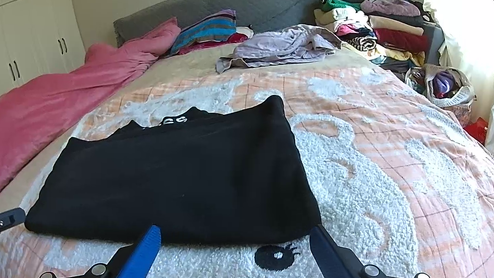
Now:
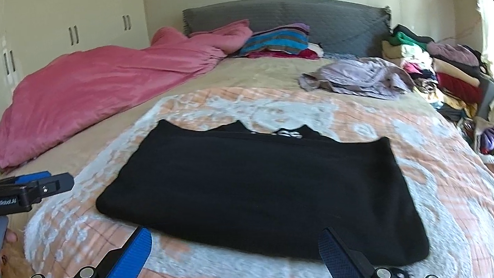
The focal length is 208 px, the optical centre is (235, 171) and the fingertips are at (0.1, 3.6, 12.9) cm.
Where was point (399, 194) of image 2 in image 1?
[275, 154]
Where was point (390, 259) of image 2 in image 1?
[259, 237]
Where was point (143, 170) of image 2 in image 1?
[52, 187]
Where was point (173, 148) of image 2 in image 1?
[76, 161]
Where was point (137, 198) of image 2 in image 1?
[46, 212]
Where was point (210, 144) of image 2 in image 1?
[105, 149]
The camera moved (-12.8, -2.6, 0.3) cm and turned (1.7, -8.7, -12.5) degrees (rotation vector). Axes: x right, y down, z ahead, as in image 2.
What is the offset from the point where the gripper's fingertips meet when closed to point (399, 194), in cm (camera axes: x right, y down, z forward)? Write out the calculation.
Match in image 1: (275, 154)
Lens distortion: too large to triangulate
Estimated depth ≈ 19.5 cm
Right of the camera ≈ 20.1 cm
Down from the camera ≈ 2.7 cm
From the fingertips = (right, down, depth) − fingertips = (20.1, 2.7, 19.5) − (0.1, 3.6, 12.9) = (20.0, -0.9, 6.6) cm
Between the fingers? no
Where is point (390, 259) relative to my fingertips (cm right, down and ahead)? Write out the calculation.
Match in image 1: (259, 237)
Lens distortion: too large to triangulate
Estimated depth ≈ 15.0 cm
Right of the camera ≈ 15.5 cm
Down from the camera ≈ 8.8 cm
From the fingertips = (right, down, depth) − fingertips = (15.5, 8.8, 15.0) − (0.1, 3.6, 12.9) = (15.4, 5.2, 2.1) cm
Between the fingers? no
